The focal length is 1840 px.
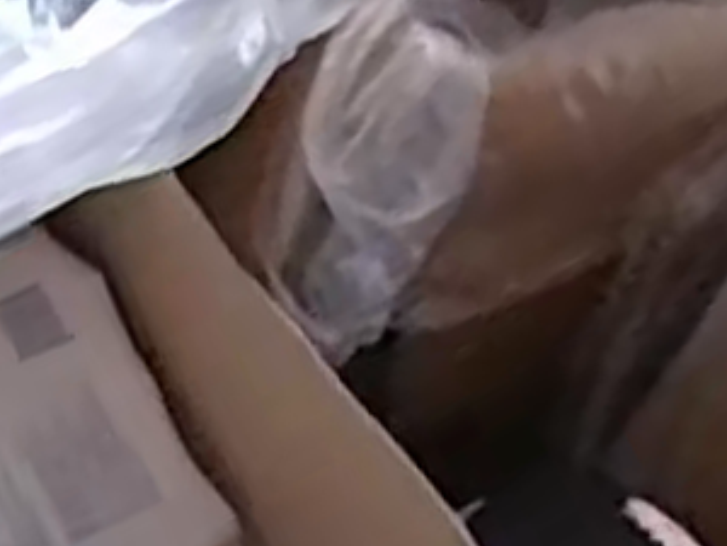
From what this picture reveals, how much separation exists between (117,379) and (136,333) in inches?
1.10

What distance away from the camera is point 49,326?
57.6 cm

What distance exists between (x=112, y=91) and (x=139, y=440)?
136 mm

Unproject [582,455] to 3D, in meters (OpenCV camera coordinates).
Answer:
(0.084, 0.070, 0.723)

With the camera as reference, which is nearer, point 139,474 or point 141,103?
point 141,103

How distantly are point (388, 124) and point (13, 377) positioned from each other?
16.3 centimetres

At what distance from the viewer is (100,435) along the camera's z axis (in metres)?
0.558

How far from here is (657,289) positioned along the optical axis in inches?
27.95

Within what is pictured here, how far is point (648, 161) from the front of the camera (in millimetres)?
681

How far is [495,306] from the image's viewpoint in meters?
0.705

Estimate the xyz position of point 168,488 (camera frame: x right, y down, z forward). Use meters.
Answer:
(-0.059, 0.066, 0.559)

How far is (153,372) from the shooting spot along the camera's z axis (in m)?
0.598

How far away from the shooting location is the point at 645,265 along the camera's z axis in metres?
0.702

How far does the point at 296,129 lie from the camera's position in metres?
0.637

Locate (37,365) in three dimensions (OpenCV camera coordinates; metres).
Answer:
(-0.102, 0.029, 0.568)

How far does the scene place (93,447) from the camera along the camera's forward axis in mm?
556

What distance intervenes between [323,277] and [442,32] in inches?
3.90

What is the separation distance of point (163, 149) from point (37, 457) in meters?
0.117

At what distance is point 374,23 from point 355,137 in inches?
1.66
